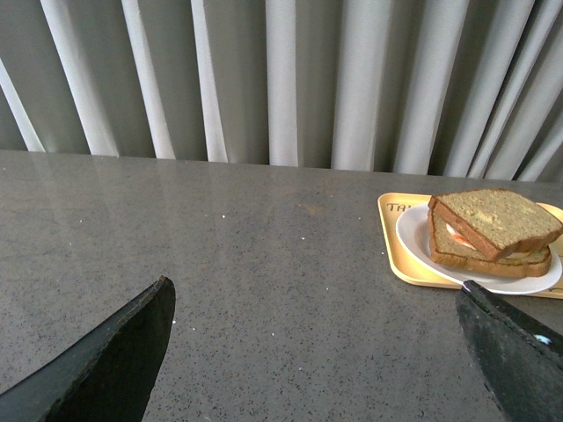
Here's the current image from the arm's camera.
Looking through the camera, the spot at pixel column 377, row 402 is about 30.8 cm away.
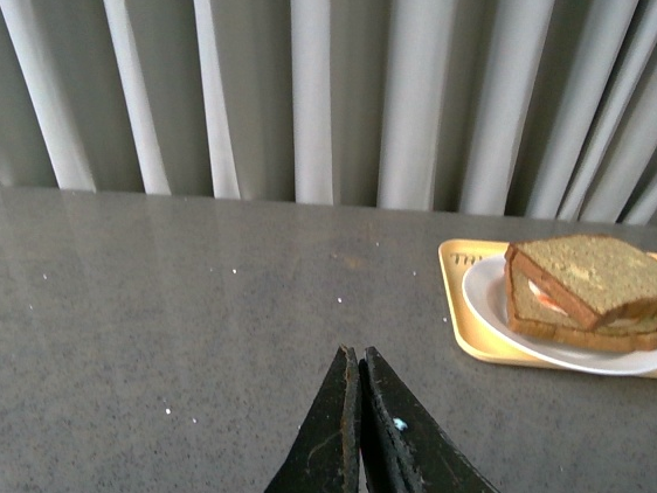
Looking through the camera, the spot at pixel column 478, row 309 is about 45.7 cm away.
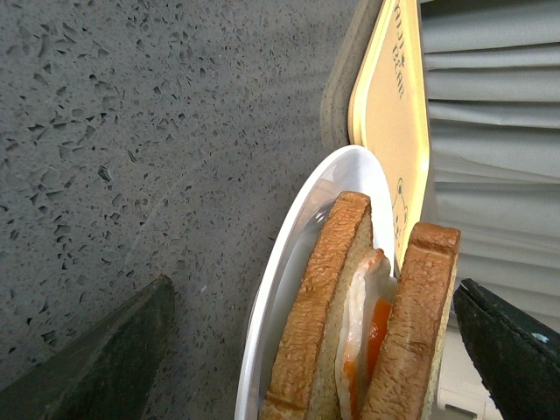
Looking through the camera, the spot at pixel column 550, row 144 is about 56.4 cm away.
